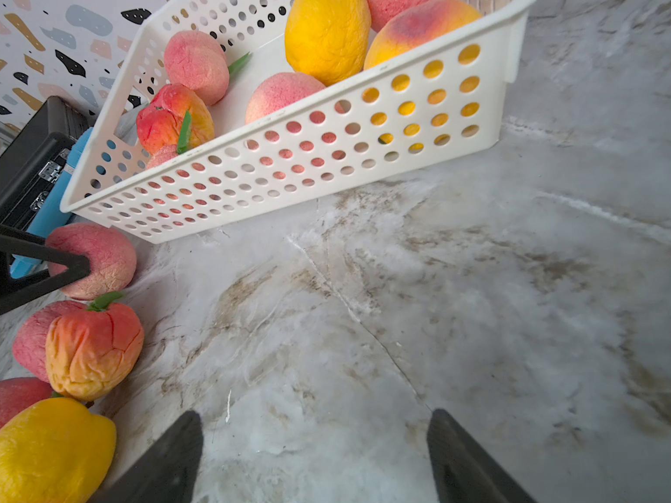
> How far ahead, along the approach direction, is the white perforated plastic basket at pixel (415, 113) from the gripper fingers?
That'd be 0.106 m.
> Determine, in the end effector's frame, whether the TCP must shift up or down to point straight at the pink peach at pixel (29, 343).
Go down.
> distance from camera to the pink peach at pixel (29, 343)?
The depth is 0.230 m.
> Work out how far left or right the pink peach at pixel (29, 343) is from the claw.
About 0.226 m to the left, I think.
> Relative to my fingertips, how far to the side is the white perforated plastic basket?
My estimate is 0.051 m to the right.
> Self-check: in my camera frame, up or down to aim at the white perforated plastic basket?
Should be up.
